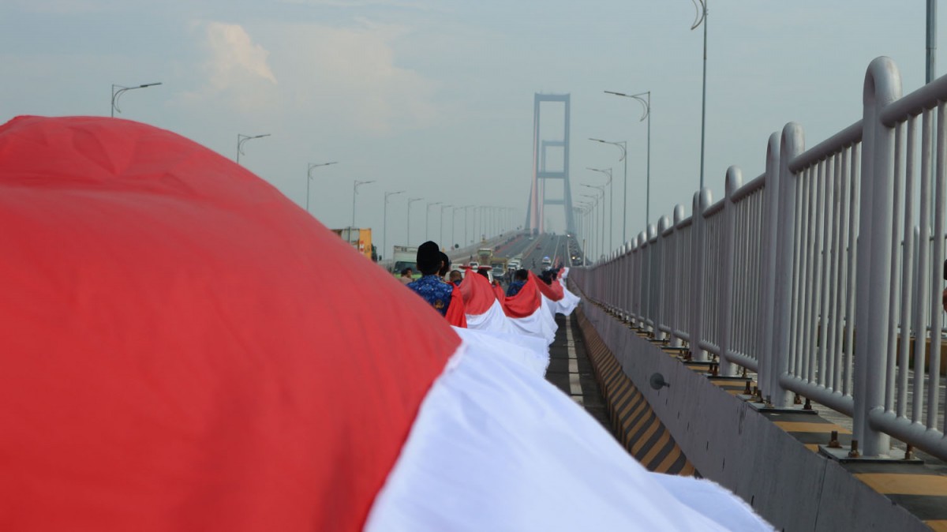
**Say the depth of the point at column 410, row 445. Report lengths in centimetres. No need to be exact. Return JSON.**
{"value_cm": 371}

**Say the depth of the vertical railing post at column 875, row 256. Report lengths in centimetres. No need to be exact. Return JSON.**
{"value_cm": 496}

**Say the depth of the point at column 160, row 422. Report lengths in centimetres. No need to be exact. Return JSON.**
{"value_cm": 362}

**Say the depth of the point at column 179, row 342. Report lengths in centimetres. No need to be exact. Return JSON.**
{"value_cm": 365}

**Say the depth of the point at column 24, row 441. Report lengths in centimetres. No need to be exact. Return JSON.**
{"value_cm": 359}

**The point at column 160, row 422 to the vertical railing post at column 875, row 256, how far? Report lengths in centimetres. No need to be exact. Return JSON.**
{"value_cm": 211}

